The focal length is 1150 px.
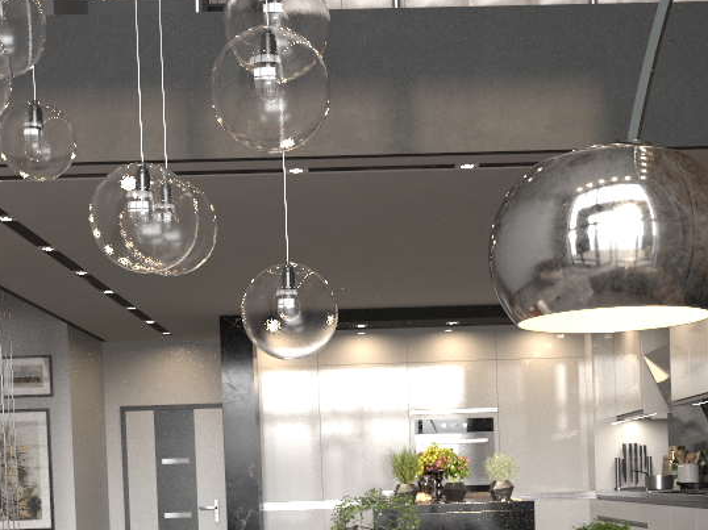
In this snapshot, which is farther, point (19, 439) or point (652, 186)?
point (19, 439)

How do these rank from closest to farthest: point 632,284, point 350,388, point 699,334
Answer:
point 632,284
point 699,334
point 350,388

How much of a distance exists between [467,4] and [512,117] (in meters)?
0.56

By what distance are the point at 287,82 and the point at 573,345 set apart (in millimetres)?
7571

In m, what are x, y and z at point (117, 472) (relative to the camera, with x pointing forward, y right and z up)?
(10.48, -2.16, -1.88)

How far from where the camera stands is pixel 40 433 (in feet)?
30.7

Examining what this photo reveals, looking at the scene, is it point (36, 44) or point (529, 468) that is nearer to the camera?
point (36, 44)

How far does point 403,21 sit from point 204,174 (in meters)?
1.06

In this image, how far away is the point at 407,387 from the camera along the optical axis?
375 inches

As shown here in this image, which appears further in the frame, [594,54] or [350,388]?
[350,388]

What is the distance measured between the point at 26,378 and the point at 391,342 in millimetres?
2956

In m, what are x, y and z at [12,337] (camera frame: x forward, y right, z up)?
(9.52, -2.75, -0.59)

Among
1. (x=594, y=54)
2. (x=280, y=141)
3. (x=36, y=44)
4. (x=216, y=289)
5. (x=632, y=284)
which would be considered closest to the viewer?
(x=632, y=284)

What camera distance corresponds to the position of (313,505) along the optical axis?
9.35 m

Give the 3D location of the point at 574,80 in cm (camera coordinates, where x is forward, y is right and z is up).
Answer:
(502, 92, 75)

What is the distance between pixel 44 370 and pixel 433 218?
4514 mm

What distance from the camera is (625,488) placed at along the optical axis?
896 cm

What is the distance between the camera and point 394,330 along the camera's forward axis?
960cm

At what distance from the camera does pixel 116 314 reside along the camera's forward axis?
914 centimetres

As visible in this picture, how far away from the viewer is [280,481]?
30.8 ft

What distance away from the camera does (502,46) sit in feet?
16.6

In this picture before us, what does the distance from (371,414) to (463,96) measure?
4870mm

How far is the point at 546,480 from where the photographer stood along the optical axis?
30.7 ft
